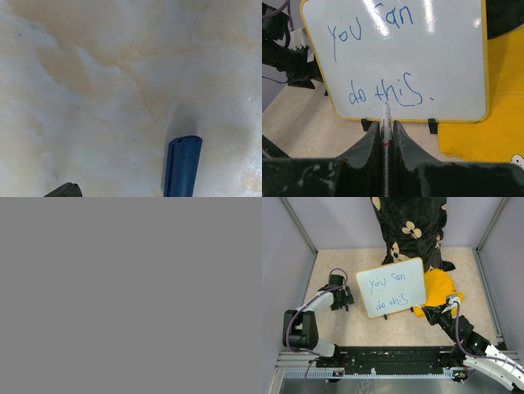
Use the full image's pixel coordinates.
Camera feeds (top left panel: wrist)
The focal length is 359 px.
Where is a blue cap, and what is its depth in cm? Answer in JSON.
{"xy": [182, 171], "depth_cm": 16.4}
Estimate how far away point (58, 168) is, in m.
0.173
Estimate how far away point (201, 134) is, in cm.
16.6
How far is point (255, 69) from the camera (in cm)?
15.4
